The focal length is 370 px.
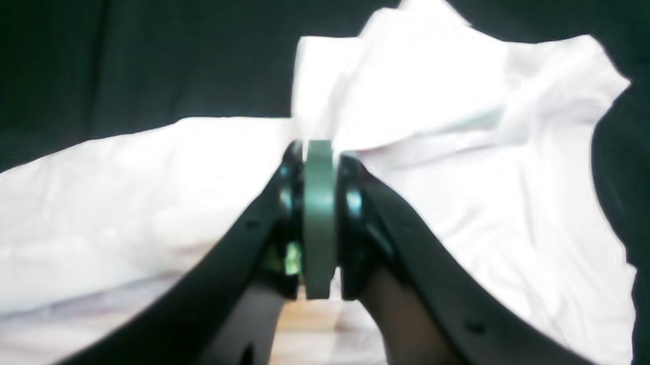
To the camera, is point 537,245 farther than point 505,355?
Yes

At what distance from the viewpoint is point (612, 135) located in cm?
23.5

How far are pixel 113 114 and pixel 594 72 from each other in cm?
33.0

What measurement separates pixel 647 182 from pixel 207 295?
28.4 cm

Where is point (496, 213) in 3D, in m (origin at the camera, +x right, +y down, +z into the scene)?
(0.113, 0.021, 0.240)

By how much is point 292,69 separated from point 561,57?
17.3cm

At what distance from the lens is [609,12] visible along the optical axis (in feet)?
0.78

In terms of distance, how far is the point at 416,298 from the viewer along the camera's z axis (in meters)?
0.07

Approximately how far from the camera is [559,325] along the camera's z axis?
23.2cm

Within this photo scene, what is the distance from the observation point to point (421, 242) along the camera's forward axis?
7.7cm

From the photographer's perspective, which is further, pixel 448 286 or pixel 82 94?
pixel 82 94

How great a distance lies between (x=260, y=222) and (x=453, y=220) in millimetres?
186

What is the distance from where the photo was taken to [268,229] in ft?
0.27

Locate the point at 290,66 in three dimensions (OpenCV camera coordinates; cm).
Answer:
(-2.4, -8.2, 26.3)

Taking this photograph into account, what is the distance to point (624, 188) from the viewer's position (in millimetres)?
233

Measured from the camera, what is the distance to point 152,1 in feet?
0.90

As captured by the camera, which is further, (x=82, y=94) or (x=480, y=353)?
(x=82, y=94)

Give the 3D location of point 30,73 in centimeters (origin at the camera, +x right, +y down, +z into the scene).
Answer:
(-22.7, -8.4, 28.7)

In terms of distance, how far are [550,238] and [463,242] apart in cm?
5.6

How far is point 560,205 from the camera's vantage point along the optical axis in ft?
0.78

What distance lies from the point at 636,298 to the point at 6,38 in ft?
1.61
